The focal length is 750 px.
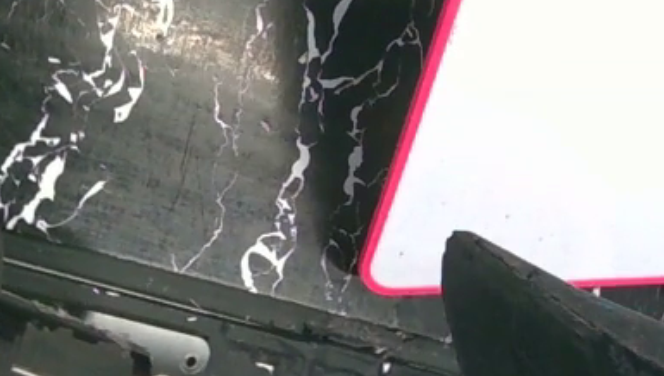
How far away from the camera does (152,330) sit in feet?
1.324

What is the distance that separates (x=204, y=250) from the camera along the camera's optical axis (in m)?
0.412

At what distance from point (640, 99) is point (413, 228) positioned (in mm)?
131

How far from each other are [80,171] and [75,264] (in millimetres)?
50

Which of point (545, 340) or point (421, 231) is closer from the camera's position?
point (545, 340)

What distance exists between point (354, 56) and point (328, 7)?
3.2cm

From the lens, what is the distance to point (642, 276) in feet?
1.620

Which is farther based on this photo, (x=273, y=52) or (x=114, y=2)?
(x=273, y=52)

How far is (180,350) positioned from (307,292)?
0.266 feet

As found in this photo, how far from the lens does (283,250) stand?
0.431m

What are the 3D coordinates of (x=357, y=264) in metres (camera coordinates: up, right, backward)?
(-0.045, 0.014, -0.450)

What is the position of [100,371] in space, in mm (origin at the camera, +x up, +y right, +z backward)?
(-67, -84, -266)

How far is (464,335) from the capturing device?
5.56 inches

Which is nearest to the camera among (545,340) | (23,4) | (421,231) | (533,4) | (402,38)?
(545,340)

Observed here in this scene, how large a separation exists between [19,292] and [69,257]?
1.24 inches

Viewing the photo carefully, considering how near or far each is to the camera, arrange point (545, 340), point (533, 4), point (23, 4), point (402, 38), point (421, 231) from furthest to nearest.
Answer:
1. point (402, 38)
2. point (421, 231)
3. point (23, 4)
4. point (533, 4)
5. point (545, 340)

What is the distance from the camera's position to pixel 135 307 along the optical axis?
400 mm

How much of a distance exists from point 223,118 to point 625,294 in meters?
0.298

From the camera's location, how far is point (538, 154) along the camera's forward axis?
0.401 m

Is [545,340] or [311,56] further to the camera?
[311,56]

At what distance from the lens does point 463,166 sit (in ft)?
1.276

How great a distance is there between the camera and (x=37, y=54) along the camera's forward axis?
0.368m

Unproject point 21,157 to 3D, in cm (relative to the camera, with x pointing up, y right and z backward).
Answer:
(1.5, -16.1, -36.9)
